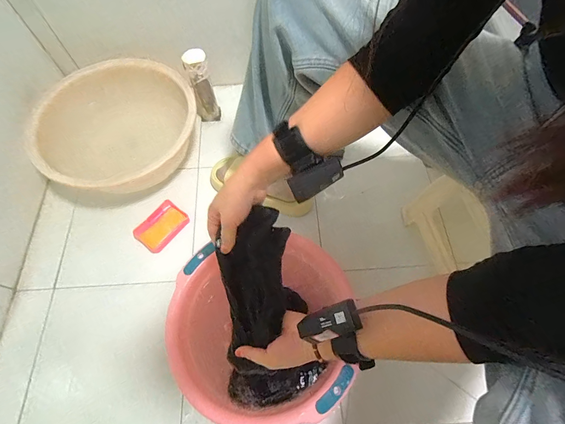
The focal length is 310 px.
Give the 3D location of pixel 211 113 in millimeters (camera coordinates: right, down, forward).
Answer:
(-200, -276, 871)

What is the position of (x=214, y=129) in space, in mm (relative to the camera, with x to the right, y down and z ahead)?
(-194, -235, 888)

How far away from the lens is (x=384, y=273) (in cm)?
70.2

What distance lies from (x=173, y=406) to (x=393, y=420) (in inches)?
16.09

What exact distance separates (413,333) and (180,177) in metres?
0.677

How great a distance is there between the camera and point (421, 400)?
57.6cm

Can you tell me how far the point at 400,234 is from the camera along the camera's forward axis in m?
0.745

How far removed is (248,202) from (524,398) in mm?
332

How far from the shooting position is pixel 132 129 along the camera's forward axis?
2.677 ft

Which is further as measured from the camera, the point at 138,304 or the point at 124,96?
the point at 124,96

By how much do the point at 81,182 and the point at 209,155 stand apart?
0.317 meters

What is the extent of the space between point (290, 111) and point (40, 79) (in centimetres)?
78.6

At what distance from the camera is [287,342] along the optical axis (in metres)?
0.419

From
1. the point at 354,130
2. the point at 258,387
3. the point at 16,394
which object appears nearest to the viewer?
the point at 354,130

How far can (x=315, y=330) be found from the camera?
34.9 centimetres

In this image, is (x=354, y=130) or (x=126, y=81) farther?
(x=126, y=81)

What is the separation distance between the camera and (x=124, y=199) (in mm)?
777

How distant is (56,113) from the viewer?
74.7 cm

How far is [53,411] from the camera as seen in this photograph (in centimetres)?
58.4

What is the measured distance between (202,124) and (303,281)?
21.40 inches

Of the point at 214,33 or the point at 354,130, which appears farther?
the point at 214,33

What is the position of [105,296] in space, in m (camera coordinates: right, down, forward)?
(-0.383, 0.182, 0.675)

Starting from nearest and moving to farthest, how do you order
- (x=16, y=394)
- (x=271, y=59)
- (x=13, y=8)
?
(x=271, y=59)
(x=16, y=394)
(x=13, y=8)
